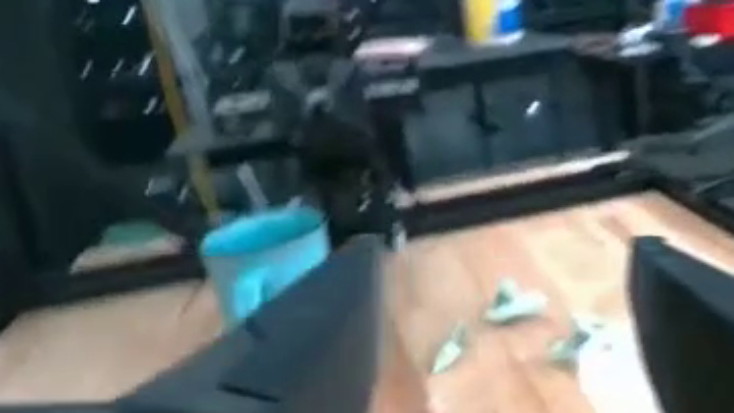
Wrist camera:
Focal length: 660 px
From where the camera sits, does the point at (7,175) lie nearer than the point at (708,381)? Return a boolean. -> false
The point at (558,277) is it farther from camera than the point at (220,25)? Return a boolean. -> false
Given 500 cm, is the point at (716,123) nearer the camera than that? Return a boolean. -> true
The point at (7,175) from the point at (671,308), distance? No need to be exact. Reply in plain English. -> Between the point at (7,175) and the point at (671,308), the distance is 78 cm.
Which one's nearer, the point at (137,194) or the point at (671,308)? Reply in plain English. -> Of the point at (137,194) and the point at (671,308), the lower depth value goes to the point at (671,308).
Distance, the point at (220,25) to the point at (558,277)? No need to be exact. Reply in plain English. -> distance from the point at (220,25) to the point at (558,277) is roughly 301 cm
how far the point at (137,194) from the point at (708,381)
No need to be exact. Reply in plain English. -> In the real scene, the point at (137,194) and the point at (708,381) are separated by 76 cm, point to point.
